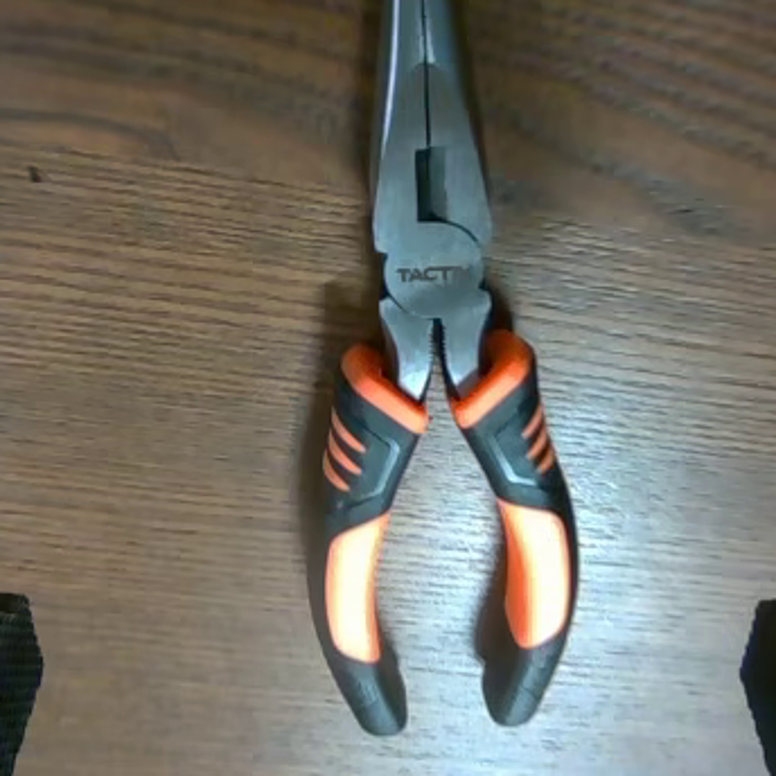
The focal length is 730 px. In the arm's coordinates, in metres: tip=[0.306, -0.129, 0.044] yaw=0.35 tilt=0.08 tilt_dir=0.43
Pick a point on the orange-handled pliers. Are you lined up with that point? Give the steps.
Orange-handled pliers: at (429, 181)
Going straight down, the gripper lands at: (373, 476)
Error right in the image: about 0.010 m
Error up in the image: about 0.051 m
Image right, in the arm's axes = (cos(yaw), sin(yaw)) = (cos(0.35), sin(0.35)) = (0.939, 0.343)
Image up, in the arm's axes = (-sin(yaw), cos(yaw)) = (-0.343, 0.939)
Move = error right * image right + error up * image up = 0.010 * (0.939, 0.343) + 0.051 * (-0.343, 0.939) = (-0.008, 0.051) m
Goal = tip + move = (0.306, -0.129) + (-0.008, 0.051) = (0.298, -0.078) m
Length of the move = sqrt((-0.008)^2 + 0.051^2) = 0.052 m
Lined up (within 0.02 m)? 0.052 >= 0.02, so no
